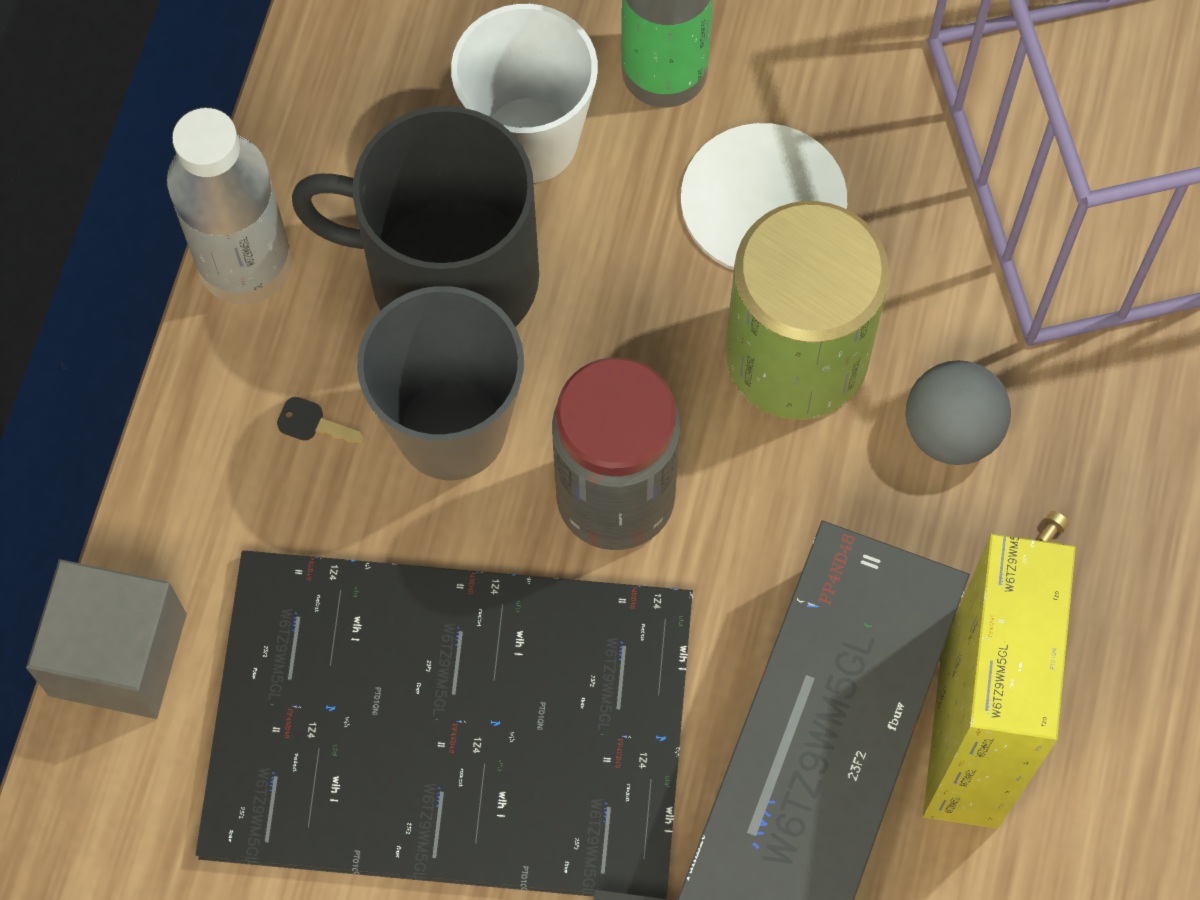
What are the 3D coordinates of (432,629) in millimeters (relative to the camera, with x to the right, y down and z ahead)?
(-83, 89, 1254)

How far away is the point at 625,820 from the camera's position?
122.0 cm

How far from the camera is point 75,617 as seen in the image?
1.210m

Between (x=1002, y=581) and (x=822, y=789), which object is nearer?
(x=1002, y=581)

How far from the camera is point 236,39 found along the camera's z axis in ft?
6.931

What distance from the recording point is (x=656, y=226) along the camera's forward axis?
1.341 m

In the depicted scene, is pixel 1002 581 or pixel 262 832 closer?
pixel 1002 581

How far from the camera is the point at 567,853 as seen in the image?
3.983ft

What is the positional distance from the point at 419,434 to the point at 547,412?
0.380 feet

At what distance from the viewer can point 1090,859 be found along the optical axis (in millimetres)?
1222

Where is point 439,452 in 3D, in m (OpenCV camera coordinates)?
(-0.078, 0.001, 1.230)

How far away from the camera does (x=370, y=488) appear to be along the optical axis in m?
1.290

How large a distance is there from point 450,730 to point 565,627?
76 millimetres

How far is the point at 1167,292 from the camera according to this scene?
52.22 inches

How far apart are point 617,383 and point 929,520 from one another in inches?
7.87

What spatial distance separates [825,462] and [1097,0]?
1.004ft

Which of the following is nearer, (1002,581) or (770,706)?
(1002,581)
